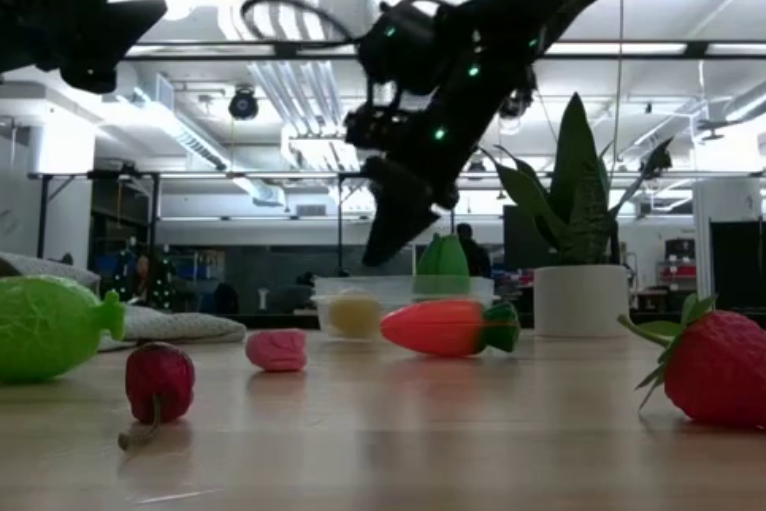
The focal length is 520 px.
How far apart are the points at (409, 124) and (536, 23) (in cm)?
13.2
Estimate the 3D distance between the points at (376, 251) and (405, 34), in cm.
19.3
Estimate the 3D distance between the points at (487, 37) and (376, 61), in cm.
10.0
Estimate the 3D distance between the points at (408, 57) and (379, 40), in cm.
3.1
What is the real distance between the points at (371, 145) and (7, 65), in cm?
27.8
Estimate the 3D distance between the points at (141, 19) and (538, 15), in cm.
31.9
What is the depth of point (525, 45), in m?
0.445
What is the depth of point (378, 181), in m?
0.392
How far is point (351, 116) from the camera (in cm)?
44.5
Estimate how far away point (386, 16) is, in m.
0.457
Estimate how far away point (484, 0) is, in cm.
42.2
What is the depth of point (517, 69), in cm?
43.4
